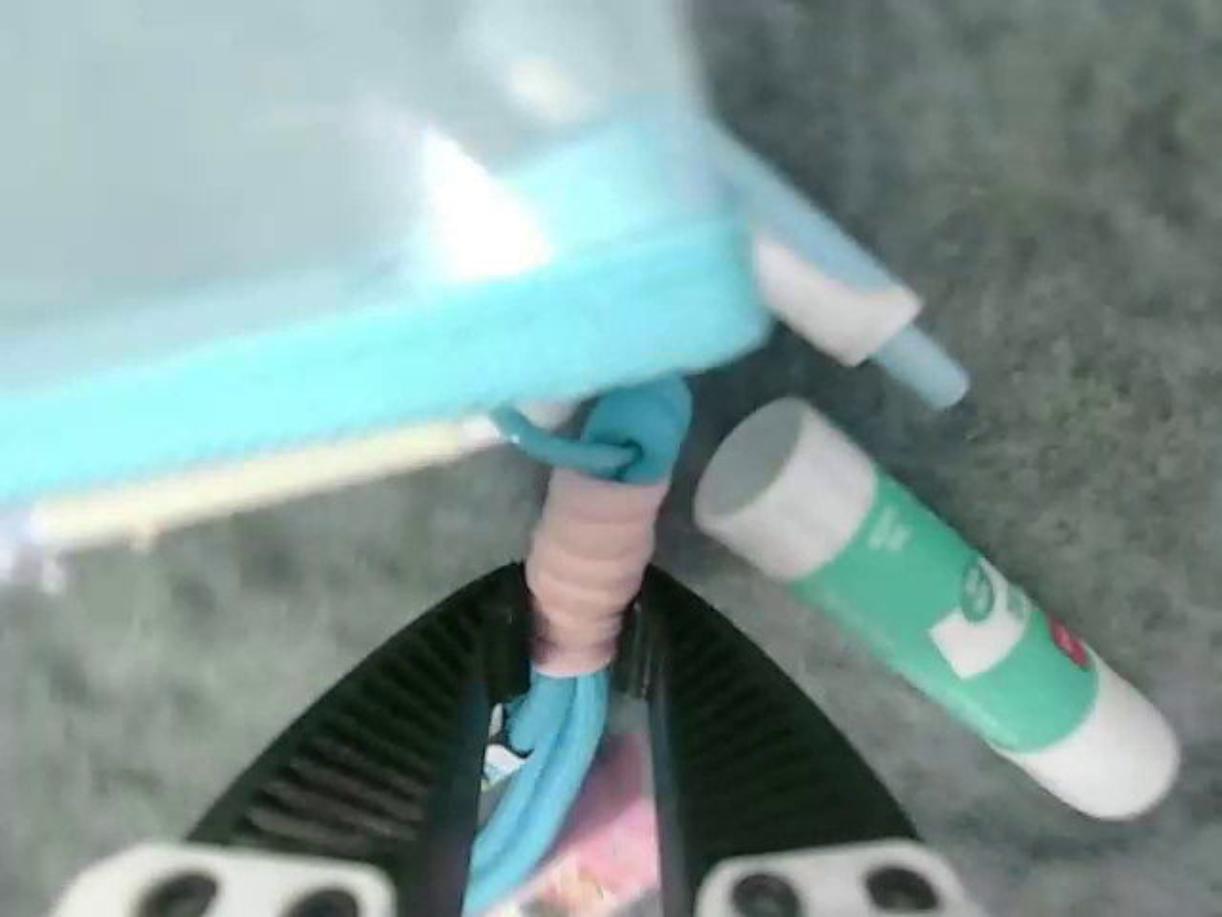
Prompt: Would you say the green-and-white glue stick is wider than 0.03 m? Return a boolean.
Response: False

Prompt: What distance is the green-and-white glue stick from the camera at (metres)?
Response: 0.107

